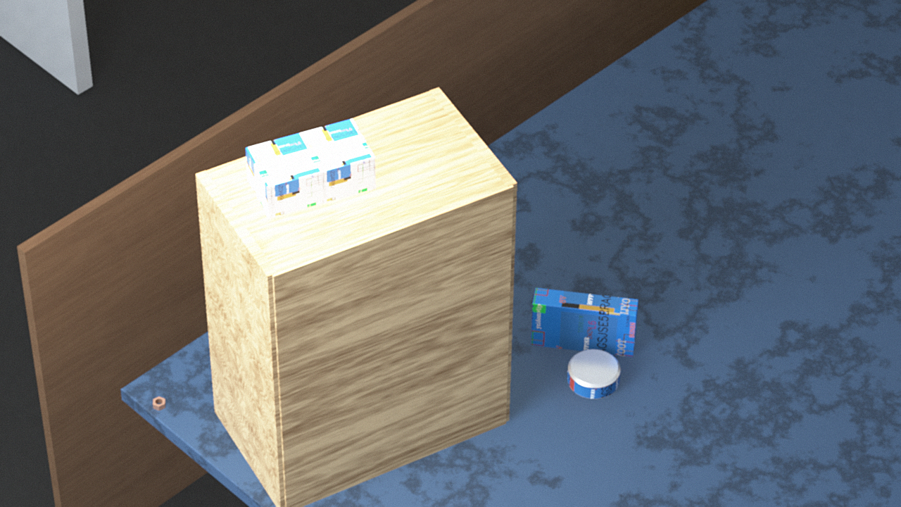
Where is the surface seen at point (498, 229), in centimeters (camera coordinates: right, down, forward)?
(7.1, -3.5, 406.7)

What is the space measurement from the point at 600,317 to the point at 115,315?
33.72 inches

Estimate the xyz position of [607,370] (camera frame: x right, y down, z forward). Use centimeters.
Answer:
(25.5, 18.9, 442.7)

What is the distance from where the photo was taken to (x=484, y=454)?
4343 millimetres

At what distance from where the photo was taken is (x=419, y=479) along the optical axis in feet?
14.13

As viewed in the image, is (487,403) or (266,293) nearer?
(266,293)

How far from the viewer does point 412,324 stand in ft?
13.48

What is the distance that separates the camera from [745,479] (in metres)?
4.31

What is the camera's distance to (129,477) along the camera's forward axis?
16.332ft

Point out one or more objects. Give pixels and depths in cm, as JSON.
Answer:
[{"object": "nut", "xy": [159, 405], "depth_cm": 439.8}, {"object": "can", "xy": [593, 374], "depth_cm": 442.0}]

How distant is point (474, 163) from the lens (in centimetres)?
405.6

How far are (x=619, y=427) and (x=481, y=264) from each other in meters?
0.45

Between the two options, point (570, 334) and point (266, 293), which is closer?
point (266, 293)

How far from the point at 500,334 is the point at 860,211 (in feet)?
2.75

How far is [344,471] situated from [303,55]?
192.5 cm

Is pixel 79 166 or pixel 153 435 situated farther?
pixel 79 166

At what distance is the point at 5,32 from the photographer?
237.16 inches

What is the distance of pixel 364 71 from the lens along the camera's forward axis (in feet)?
15.89
